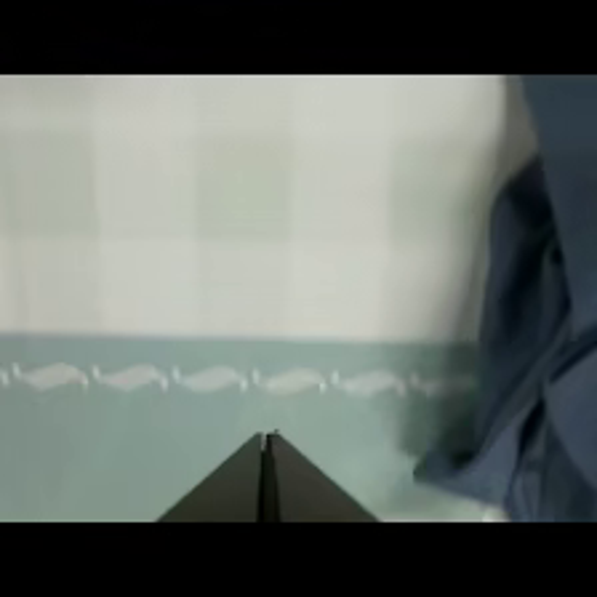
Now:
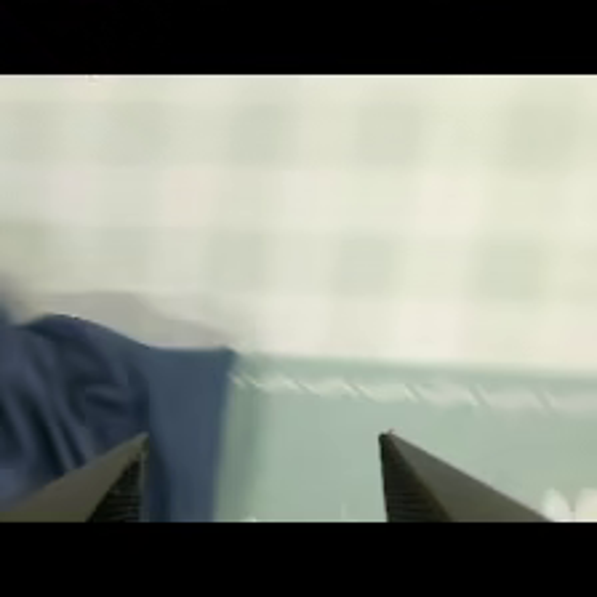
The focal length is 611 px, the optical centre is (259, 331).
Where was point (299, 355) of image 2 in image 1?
[151, 343]
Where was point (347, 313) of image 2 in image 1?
[212, 281]
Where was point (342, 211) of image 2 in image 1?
[193, 138]
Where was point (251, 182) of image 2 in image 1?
[52, 95]
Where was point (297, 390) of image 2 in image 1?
[151, 390]
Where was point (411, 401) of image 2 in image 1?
[302, 388]
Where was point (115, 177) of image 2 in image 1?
out of view
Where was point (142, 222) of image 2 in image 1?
out of view
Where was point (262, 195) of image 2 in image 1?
[71, 116]
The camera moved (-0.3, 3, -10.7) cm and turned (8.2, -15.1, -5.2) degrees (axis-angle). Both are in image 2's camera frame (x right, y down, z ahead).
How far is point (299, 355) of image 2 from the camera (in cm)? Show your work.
Match in image 1: (151, 343)
Lens distortion: small
Without the rotation = (151, 343) rotated by (-8.2, 15.1, 5.2) degrees = (308, 428)
Disparity in y = 428 - 355 = 73 px
Pixels from centre = 428 - 331 = 97 px
Depth = (focal length × move down - pixels from centre × move ahead) / disparity = (611 × 3 - 97 × (-10.7)) / 73 = (1833 - (-1037.9)) / 73 = 2870.9 / 73 = 39.3 cm
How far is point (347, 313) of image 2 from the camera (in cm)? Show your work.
Match in image 1: (212, 281)
Lens distortion: small
Without the rotation = (212, 281) rotated by (-8.2, 15.1, 5.2) degrees = (375, 372)
Disparity in y = 372 - 313 = 59 px
Pixels from centre = 372 - 331 = 41 px
Depth = (focal length × move down - pixels from centre × move ahead) / disparity = (611 × 3 - 41 × (-10.7)) / 59 = (1833 - (-438.7)) / 59 = 2271.7 / 59 = 38.5 cm
